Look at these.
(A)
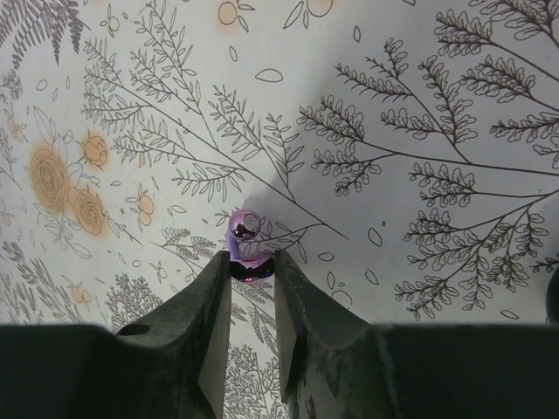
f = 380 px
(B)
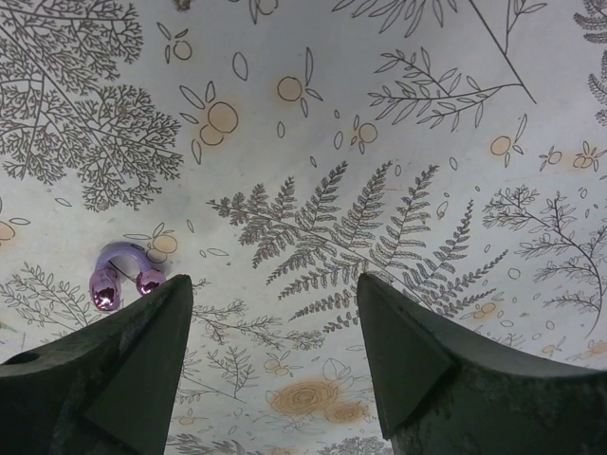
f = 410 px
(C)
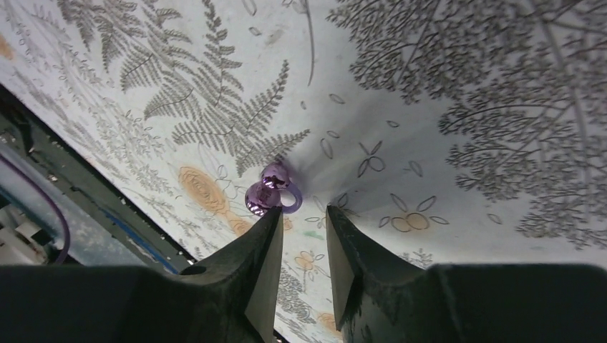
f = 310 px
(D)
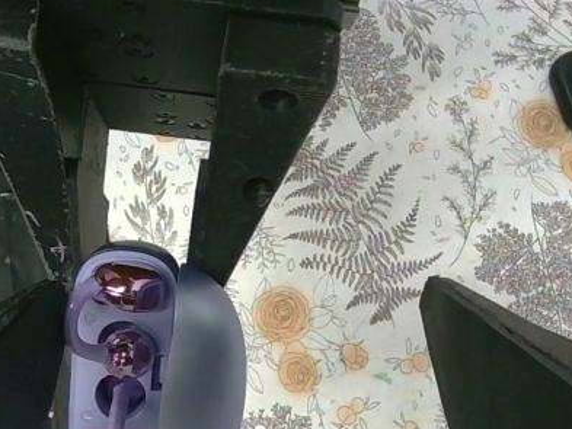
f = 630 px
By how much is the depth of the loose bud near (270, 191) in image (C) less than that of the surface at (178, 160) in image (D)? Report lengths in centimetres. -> 33.8 cm
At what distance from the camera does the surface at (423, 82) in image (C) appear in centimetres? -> Roughly 9.2 cm
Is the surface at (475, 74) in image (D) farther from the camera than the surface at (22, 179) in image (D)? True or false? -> True
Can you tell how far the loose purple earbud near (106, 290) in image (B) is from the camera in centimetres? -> Roughly 15.9 cm
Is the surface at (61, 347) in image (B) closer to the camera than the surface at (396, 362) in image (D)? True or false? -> True
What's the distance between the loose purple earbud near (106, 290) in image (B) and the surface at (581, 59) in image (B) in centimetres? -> Roughly 19.6 cm
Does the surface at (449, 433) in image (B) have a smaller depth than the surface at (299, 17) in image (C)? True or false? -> True
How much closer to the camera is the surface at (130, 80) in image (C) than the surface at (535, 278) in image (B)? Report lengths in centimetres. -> 6.3 cm
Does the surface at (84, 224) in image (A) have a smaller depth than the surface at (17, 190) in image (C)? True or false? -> True
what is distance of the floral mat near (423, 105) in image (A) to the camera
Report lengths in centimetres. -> Roughly 11.7 cm
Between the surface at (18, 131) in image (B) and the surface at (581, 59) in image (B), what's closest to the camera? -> The surface at (18, 131) in image (B)
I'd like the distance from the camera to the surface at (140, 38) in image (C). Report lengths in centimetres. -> Roughly 13.8 cm
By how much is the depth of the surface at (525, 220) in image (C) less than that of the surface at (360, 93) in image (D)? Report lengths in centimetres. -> 38.7 cm
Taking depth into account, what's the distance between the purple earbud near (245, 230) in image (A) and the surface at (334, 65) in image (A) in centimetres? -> Roughly 7.0 cm
